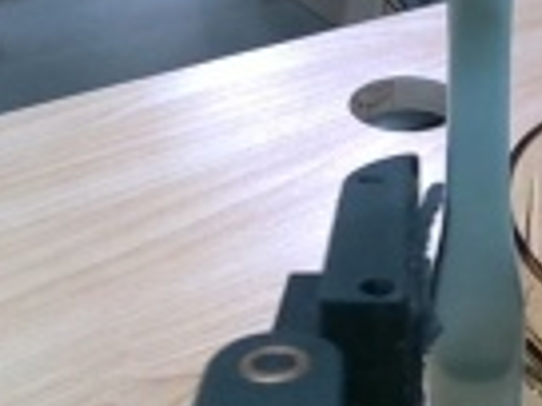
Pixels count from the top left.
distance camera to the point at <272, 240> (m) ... 0.30
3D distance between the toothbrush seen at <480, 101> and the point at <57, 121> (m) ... 0.31
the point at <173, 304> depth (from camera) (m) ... 0.28
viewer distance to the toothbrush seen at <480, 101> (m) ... 0.09
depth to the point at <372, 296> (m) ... 0.08
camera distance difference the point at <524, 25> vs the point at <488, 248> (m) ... 0.33
